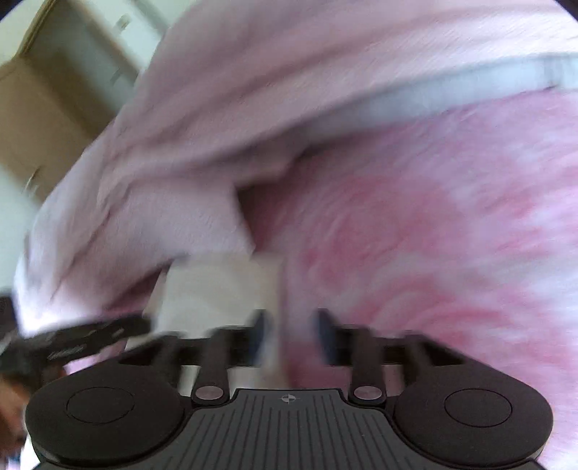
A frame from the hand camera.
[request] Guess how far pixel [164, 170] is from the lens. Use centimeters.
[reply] 16.5 cm
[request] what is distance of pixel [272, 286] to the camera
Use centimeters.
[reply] 19.3 cm
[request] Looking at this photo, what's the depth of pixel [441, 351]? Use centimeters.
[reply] 7.1 cm
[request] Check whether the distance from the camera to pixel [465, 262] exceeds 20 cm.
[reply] nope
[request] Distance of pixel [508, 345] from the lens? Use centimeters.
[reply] 11.2 cm
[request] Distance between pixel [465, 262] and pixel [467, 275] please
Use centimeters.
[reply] 1.0 cm
